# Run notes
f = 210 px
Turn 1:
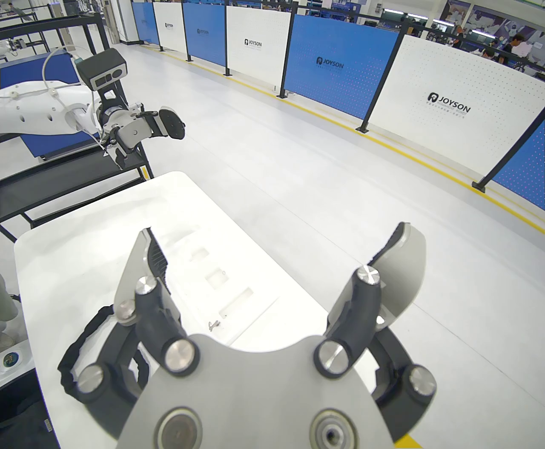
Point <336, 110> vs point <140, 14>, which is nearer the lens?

point <336, 110>

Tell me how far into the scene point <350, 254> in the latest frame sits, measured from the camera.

roughly 1.30 m

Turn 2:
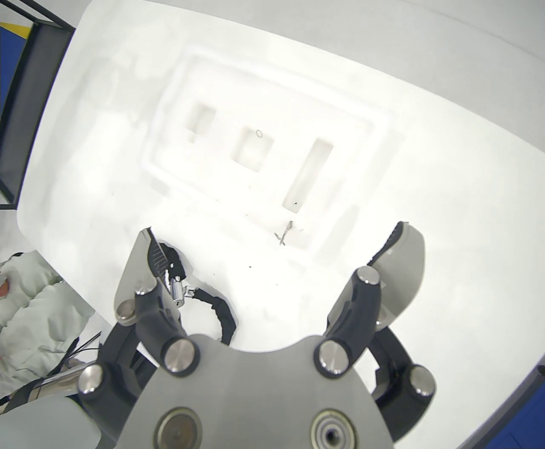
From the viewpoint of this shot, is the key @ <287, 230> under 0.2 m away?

nope

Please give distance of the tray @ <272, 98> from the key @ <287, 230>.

roughly 0.17 m

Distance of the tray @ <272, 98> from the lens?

roughly 0.27 m

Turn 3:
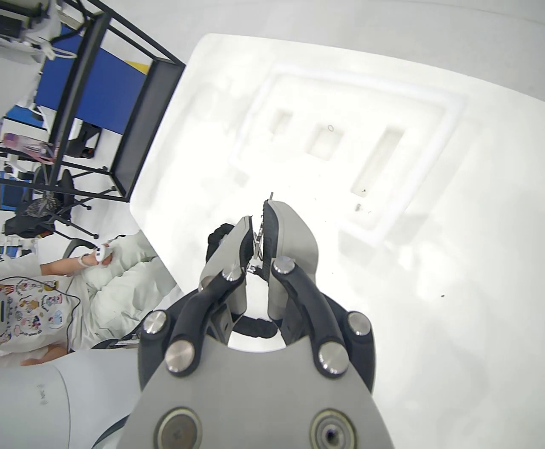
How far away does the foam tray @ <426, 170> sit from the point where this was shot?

roughly 0.24 m

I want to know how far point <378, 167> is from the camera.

roughly 0.27 m

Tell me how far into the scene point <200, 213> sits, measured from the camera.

roughly 0.49 m

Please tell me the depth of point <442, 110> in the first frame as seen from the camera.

roughly 1.99 m

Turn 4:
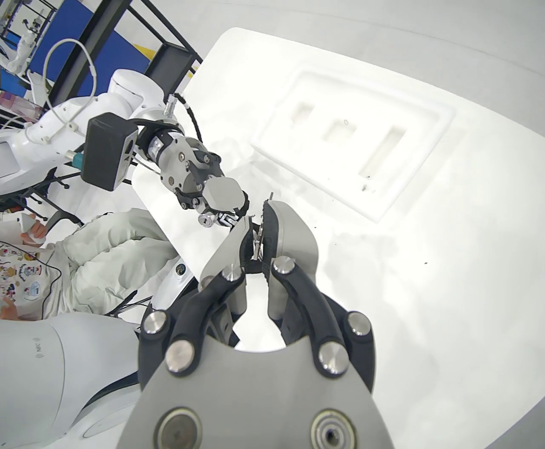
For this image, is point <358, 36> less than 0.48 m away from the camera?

nope

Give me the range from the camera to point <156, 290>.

roughly 0.91 m

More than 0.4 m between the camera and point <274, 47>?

yep

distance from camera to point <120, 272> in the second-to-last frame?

roughly 0.84 m

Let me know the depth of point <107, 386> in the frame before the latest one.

roughly 0.38 m

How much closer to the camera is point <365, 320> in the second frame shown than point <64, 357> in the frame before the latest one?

0.32 m

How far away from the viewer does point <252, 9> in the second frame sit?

roughly 0.79 m

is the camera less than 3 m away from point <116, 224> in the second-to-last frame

yep

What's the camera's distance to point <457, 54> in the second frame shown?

roughly 0.66 m

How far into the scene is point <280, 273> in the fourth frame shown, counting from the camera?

roughly 0.08 m

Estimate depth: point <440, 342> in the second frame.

roughly 0.25 m

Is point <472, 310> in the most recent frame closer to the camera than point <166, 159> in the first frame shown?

yep

